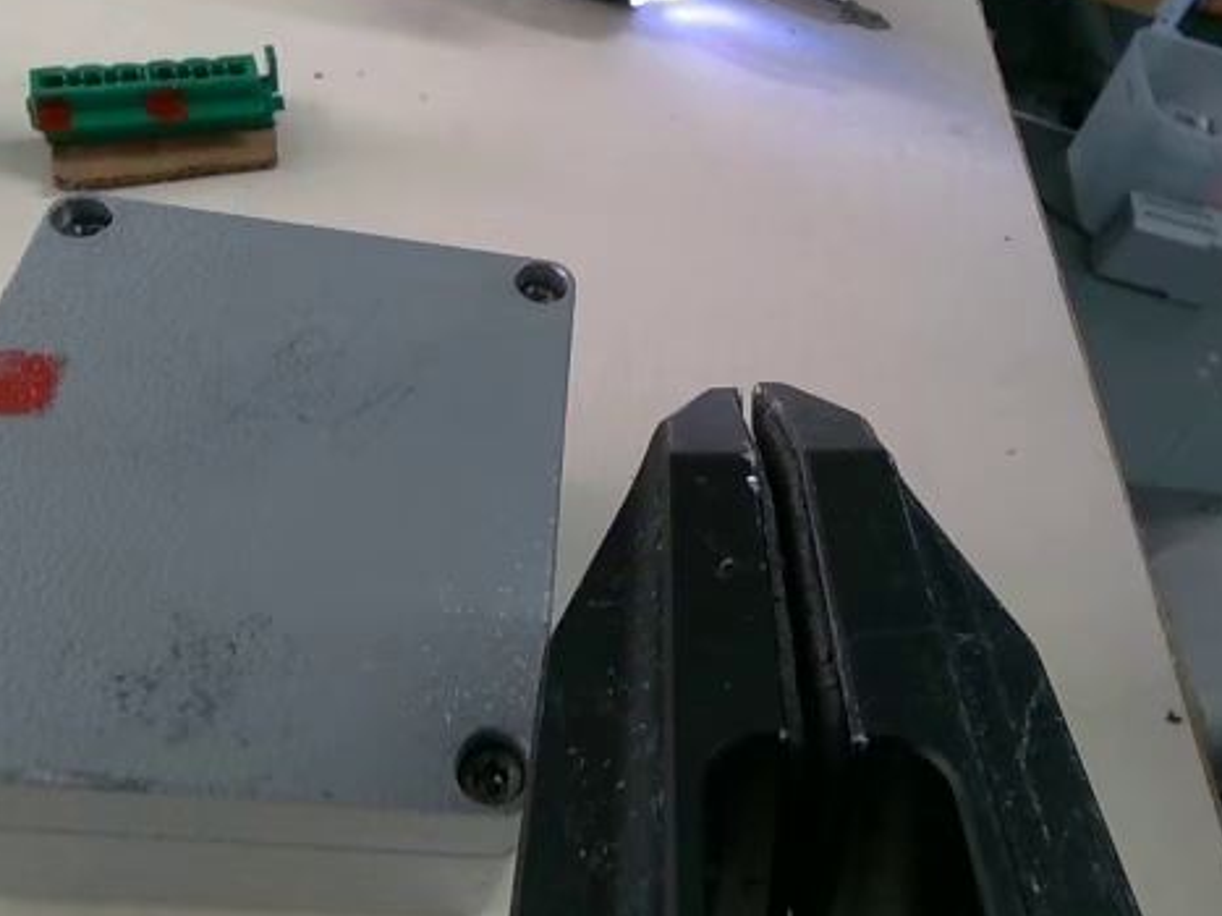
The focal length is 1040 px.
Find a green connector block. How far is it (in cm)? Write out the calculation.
Location: (205, 92)
Endpoints: (152, 63), (159, 134)
Apparent span = √((159 - 152)² + (134 - 63)²) = 71 px
Physical span ≈ 1.5 cm
Depth = focal length × physical span / apparent span = 1040 × 1.5 / 71 = 22.0 cm
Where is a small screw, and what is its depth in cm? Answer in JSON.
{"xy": [488, 760], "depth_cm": 10.5}
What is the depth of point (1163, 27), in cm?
125.3
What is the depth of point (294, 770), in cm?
9.9
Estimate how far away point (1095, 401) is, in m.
0.232
